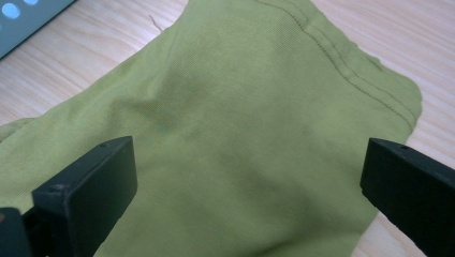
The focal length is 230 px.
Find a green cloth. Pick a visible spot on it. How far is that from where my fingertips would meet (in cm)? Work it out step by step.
Where the fingertips would meet: at (245, 141), depth ≈ 11.2 cm
Green cloth: at (241, 133), depth ≈ 12.5 cm
Forward = object depth - fingertip depth = 12.5 - 11.2 = 1.3 cm
Right of the fingertips ≈ -0.1 cm
Down from the fingertips ≈ -0.4 cm
Straight-line distance = sqrt(forward^2 + right^2 + down^2) = sqrt(1.3^2 + (-0.1)^2 + (-0.4)^2) = 1.4 cm
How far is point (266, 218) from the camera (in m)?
0.113
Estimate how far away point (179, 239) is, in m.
0.110
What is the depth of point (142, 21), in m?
0.183
